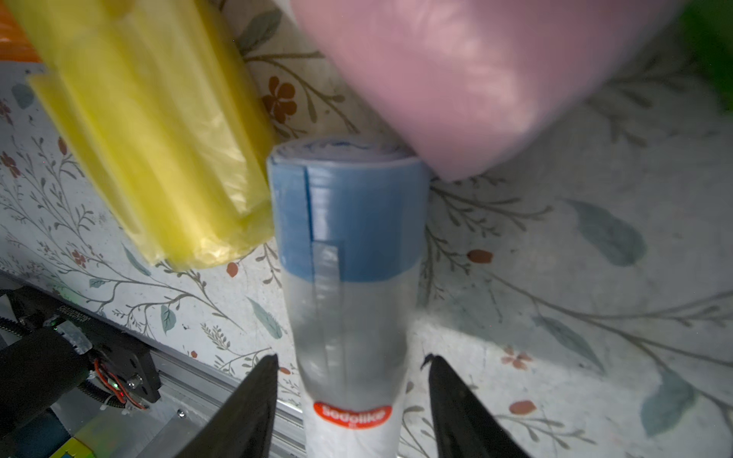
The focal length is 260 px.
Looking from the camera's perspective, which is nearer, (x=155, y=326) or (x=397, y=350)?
(x=397, y=350)

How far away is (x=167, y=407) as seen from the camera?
0.251 meters

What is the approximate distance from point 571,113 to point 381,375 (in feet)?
0.296

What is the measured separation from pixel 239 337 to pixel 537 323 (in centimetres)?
16.6

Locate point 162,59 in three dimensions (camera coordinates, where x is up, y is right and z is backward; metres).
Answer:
(0.038, -0.047, -0.063)

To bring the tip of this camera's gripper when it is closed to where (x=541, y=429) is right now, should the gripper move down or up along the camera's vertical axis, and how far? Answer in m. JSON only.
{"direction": "down", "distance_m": 0.034}

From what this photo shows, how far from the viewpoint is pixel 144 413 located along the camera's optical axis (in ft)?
0.927

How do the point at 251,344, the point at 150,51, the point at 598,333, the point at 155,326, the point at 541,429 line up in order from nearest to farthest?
1. the point at 150,51
2. the point at 598,333
3. the point at 541,429
4. the point at 251,344
5. the point at 155,326

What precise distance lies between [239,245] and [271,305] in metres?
0.079

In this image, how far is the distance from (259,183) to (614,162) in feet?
0.328

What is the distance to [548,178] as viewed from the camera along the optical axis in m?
0.078

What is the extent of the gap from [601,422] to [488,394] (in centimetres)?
4.0

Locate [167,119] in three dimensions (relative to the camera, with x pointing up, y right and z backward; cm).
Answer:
(2.5, -4.8, -6.6)

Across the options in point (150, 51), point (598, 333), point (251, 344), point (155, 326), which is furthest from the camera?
point (155, 326)

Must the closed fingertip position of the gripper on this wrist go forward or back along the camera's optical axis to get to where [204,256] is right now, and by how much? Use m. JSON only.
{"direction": "back", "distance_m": 0.019}

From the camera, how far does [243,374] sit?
18.6 centimetres

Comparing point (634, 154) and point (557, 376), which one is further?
point (557, 376)

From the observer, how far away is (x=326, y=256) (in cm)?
6.4

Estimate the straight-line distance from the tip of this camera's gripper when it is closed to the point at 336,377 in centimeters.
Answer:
1.5

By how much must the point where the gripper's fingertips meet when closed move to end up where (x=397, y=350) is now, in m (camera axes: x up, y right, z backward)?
(0.013, 0.013, 0.014)

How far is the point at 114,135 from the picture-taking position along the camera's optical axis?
0.068m

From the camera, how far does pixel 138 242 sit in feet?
0.262

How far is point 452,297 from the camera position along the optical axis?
0.104 meters

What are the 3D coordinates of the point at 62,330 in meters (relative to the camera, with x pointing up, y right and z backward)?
(-0.092, -0.273, -0.239)

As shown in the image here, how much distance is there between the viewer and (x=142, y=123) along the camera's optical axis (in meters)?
0.066

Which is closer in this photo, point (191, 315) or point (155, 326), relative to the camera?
point (191, 315)

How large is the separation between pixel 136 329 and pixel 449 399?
26.3 centimetres
